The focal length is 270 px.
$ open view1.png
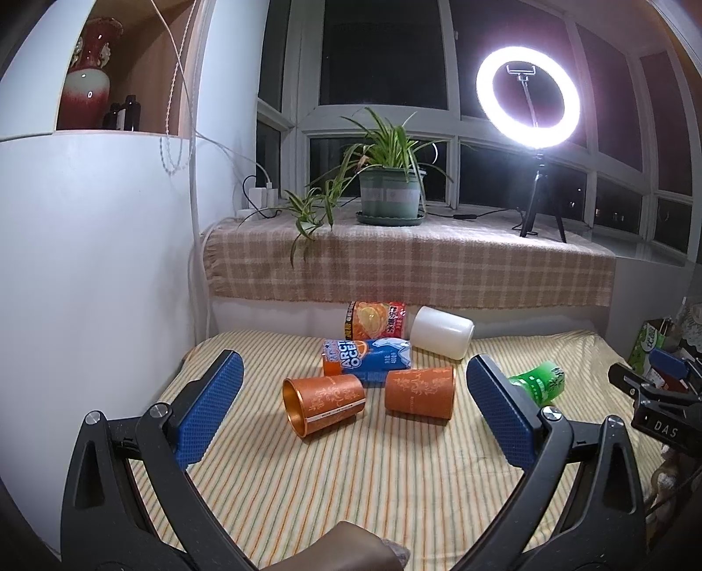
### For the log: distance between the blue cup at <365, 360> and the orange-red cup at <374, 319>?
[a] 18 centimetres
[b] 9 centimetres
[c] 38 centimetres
b

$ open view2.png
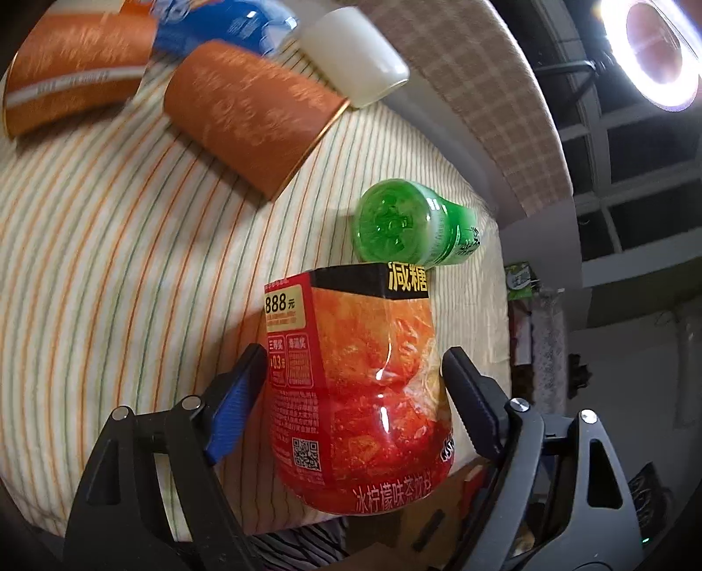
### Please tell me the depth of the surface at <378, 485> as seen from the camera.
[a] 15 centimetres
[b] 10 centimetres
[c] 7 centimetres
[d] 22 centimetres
c

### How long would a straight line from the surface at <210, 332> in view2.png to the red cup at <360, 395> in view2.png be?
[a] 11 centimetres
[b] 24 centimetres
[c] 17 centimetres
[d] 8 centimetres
d

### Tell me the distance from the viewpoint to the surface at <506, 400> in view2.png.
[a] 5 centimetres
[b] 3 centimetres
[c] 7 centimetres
c

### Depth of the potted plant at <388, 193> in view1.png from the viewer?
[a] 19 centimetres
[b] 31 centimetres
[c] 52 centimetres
c

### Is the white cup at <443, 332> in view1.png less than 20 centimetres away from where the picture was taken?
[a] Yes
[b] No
b

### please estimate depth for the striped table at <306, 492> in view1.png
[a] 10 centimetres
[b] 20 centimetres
b

